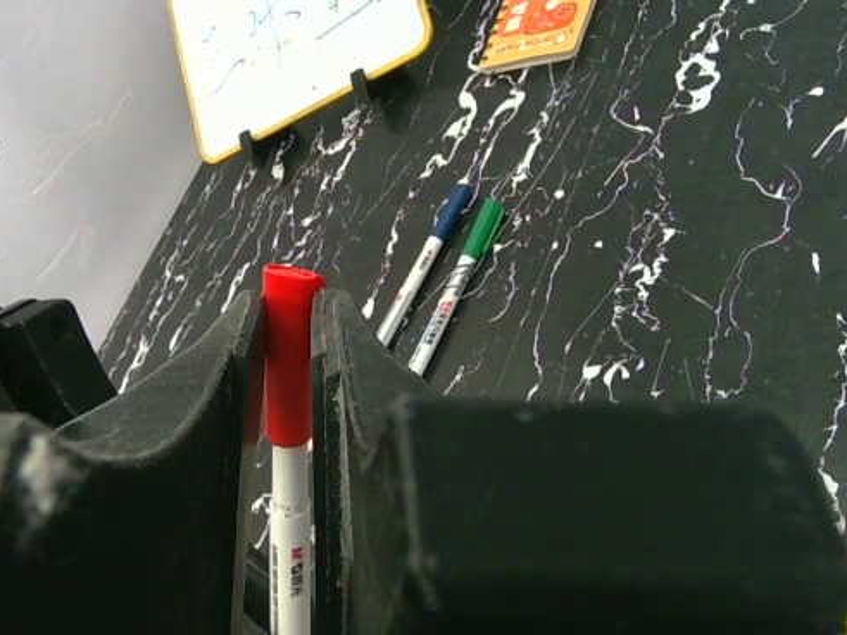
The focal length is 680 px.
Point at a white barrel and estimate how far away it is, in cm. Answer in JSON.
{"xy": [287, 551], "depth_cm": 16.2}
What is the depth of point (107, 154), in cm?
77.5
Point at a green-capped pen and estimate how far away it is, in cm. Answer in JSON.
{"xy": [463, 282], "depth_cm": 41.8}
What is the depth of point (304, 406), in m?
0.149
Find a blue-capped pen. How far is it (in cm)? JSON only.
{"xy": [449, 216], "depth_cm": 45.1}
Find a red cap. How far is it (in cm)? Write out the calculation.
Location: (287, 359)
Edge pixels: (293, 266), (293, 446)
Span in the image = 446 - 266 = 180 px
Real span ≈ 4.2 cm
Depth = focal length × real span / span in the image = 680 × 4.2 / 180 = 15.9 cm
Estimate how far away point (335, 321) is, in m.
0.117
